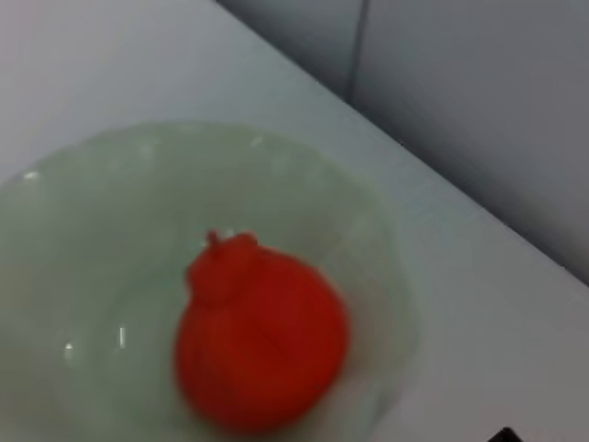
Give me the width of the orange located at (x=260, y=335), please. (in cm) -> 8.0
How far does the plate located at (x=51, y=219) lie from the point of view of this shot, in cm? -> 41.1
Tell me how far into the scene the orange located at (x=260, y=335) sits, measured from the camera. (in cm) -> 35.0
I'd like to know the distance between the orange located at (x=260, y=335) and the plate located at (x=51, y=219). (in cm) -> 14.0
